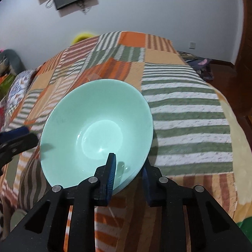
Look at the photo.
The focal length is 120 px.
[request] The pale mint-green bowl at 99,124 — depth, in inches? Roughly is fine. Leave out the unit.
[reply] 7
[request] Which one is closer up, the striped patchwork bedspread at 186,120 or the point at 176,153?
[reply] point at 176,153
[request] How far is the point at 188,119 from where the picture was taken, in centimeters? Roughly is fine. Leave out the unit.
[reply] 16
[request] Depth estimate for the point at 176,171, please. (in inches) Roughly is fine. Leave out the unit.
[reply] 5
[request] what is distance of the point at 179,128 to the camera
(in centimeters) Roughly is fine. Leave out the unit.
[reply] 15
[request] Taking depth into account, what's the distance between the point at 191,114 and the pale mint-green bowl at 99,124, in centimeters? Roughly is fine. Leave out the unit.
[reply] 14
